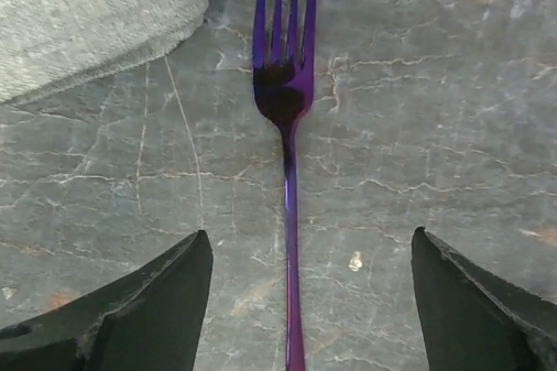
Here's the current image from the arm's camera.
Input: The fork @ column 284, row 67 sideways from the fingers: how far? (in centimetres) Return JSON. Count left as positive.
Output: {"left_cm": 1.0}
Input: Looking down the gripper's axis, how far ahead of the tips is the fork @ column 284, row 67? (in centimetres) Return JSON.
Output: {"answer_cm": 6.6}
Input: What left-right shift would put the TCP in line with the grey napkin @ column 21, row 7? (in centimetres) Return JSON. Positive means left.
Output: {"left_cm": 7.8}
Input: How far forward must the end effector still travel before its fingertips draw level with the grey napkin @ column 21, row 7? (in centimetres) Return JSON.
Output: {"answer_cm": 3.7}
